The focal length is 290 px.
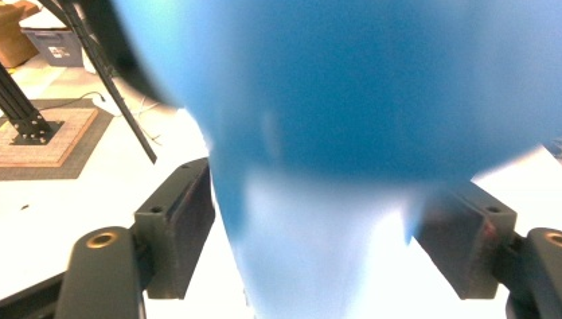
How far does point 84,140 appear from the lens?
1432 mm

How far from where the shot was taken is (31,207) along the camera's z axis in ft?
3.81

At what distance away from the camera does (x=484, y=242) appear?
0.217 feet

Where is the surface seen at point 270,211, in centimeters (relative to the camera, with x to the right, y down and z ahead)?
(-0.3, 1.3, 7.3)

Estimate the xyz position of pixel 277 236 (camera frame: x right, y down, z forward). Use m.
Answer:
(-0.001, 0.020, 0.078)

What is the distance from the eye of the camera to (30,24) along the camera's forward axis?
5.979 ft

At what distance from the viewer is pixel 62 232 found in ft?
3.56

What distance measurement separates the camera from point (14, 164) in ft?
4.31

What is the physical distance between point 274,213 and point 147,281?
0.03 m

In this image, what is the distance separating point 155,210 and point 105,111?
1817 mm

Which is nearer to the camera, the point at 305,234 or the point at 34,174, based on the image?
the point at 305,234

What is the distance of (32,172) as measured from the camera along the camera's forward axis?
1.29 meters

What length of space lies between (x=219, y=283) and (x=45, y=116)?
1767 millimetres

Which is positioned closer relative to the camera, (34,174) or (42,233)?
(42,233)

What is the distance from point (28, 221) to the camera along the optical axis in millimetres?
1120

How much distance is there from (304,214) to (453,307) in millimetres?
288

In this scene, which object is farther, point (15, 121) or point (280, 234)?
point (15, 121)
